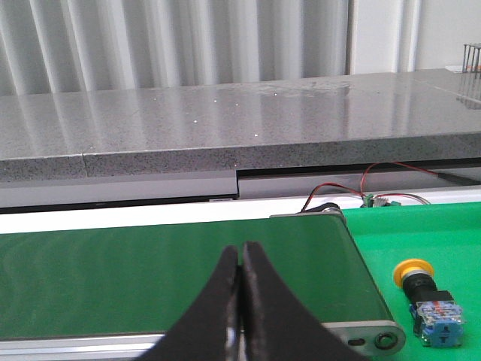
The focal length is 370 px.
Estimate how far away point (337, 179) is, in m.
0.586
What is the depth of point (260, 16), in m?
0.972
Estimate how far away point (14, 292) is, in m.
0.317
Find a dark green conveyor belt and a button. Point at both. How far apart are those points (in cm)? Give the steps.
Dark green conveyor belt: at (151, 279), depth ≈ 32.0 cm
Button: at (426, 301), depth ≈ 32.6 cm
Difference across the image ≈ 24.0 cm
Depth difference = 32.6 - 32.0 = 0.6 cm
Distance = sqrt(difference across the image^2 + depth difference^2) = sqrt(24.0^2 + 0.6^2) = 24.0 cm
